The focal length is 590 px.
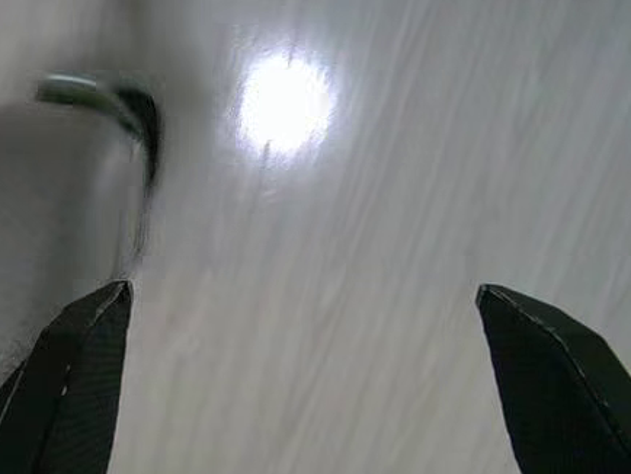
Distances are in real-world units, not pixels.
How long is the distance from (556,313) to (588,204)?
625mm

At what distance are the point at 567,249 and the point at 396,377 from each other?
9.37 inches

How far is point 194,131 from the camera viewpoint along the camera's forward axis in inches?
22.56

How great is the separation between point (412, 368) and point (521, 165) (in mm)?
256

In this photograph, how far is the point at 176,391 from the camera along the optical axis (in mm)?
646

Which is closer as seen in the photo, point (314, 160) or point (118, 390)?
point (118, 390)

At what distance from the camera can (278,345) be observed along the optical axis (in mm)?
660

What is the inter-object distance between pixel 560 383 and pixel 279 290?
560mm

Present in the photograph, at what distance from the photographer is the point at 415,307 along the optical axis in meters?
0.668

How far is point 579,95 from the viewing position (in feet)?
2.055

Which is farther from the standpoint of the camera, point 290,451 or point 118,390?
point 290,451

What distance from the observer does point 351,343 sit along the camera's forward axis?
0.672 meters

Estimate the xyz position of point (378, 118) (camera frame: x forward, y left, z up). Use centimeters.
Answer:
(59.7, -6.2, 11.9)

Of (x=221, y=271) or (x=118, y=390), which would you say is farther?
(x=221, y=271)

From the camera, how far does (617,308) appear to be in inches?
27.81

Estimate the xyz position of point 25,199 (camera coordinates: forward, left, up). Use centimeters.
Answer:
(14.4, 7.4, 0.9)

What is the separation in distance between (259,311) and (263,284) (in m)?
0.033

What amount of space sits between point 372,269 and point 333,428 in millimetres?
204

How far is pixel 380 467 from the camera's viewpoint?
72.9 centimetres

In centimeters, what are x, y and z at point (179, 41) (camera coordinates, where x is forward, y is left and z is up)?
(54.3, 12.9, 18.6)

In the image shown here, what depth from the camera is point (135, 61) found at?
21.26 inches
